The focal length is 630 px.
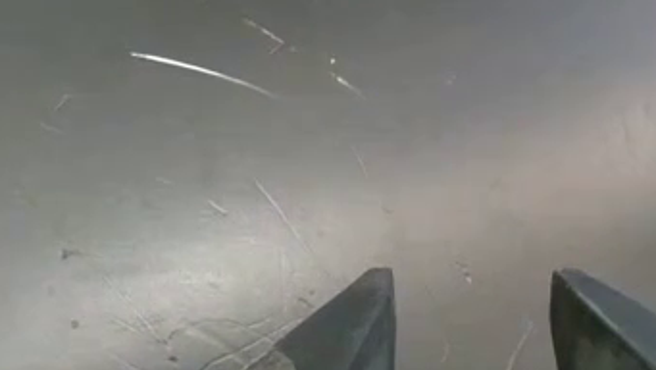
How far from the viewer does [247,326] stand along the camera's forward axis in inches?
8.54

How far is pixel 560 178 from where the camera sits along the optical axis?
26.3 centimetres

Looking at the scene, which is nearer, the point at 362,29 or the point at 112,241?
the point at 112,241

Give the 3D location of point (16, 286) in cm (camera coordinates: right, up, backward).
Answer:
(-9.6, -3.1, -20.7)

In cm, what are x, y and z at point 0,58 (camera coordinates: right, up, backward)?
(-11.0, 4.3, -22.8)

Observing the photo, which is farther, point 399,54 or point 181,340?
point 399,54

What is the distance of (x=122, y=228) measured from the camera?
0.718ft

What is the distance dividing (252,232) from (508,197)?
106 mm

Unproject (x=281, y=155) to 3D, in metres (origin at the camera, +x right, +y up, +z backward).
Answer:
(-0.016, 0.011, -0.239)

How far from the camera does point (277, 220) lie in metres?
0.231

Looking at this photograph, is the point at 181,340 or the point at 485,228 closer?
the point at 181,340

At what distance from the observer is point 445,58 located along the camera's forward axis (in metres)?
0.269

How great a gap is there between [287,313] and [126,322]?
2.04 inches

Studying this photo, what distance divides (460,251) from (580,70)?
4.46 inches

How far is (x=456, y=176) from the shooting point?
25.2cm

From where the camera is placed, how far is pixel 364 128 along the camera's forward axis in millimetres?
250

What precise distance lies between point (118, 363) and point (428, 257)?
0.113m

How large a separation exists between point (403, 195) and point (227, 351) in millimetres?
87

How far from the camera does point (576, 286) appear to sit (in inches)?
3.64

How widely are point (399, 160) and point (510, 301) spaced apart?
71mm

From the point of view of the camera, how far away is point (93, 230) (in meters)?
0.217
